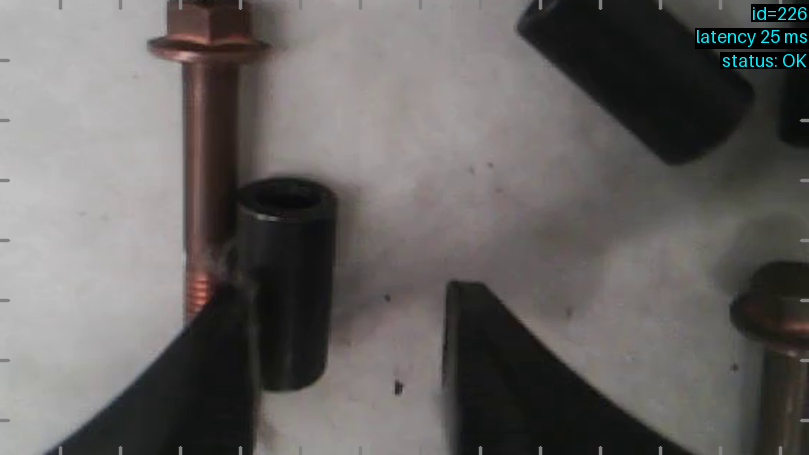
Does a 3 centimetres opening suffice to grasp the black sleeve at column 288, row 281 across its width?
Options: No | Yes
Yes
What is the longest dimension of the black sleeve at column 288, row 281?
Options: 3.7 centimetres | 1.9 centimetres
3.7 centimetres
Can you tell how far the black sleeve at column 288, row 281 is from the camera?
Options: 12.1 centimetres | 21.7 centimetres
12.1 centimetres
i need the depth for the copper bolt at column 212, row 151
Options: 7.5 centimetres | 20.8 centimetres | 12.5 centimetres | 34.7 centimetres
12.5 centimetres
